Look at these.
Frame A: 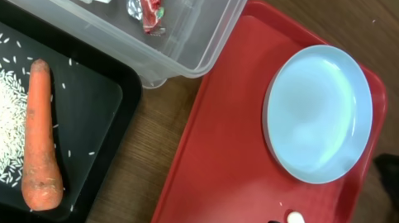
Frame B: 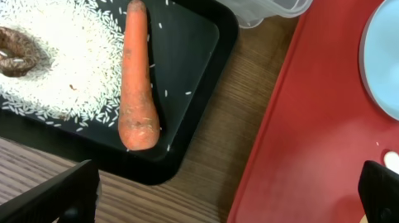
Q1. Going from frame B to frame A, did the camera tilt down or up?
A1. up

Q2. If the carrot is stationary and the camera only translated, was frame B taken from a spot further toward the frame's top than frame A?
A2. no

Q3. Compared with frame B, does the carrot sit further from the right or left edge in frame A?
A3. right

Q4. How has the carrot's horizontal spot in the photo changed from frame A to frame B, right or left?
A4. right

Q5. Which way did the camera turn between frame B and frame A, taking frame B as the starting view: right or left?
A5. right

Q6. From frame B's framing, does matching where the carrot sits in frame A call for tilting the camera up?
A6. yes

